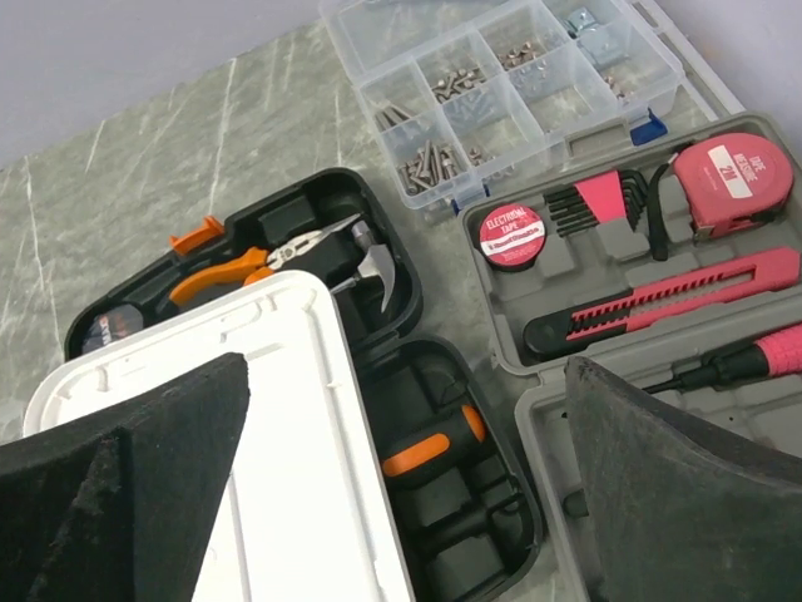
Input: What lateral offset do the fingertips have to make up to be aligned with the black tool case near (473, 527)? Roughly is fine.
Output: right by 3 cm
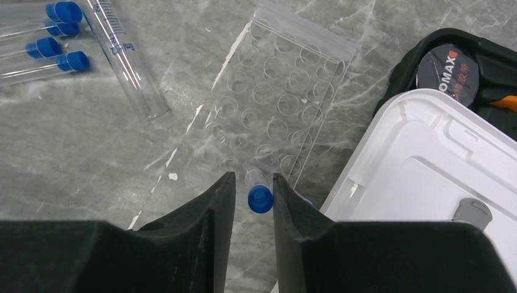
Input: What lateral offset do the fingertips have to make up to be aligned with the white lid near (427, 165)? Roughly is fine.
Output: right by 12 cm
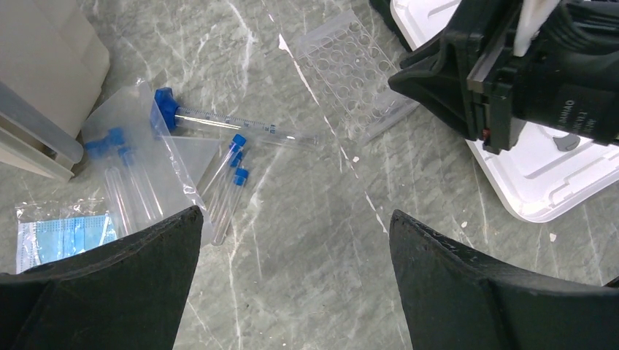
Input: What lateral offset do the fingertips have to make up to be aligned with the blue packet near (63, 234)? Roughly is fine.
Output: left by 24 cm
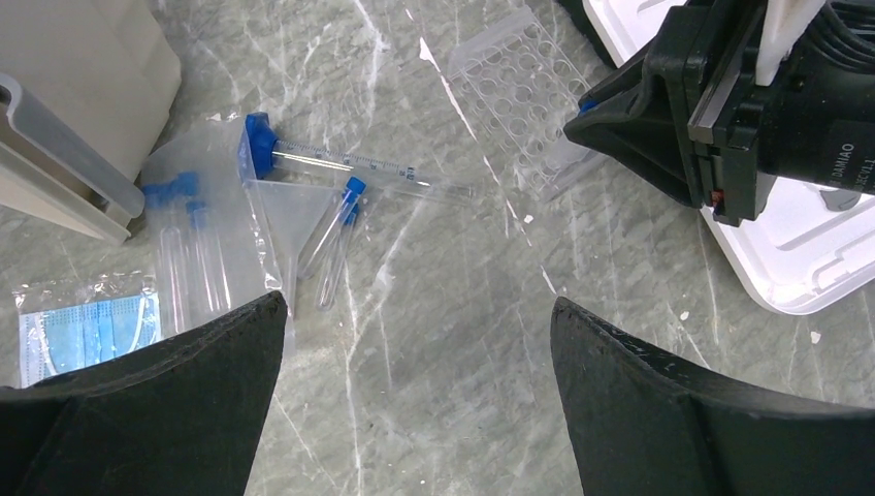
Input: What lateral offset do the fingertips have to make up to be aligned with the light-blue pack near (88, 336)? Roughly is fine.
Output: left by 24 cm
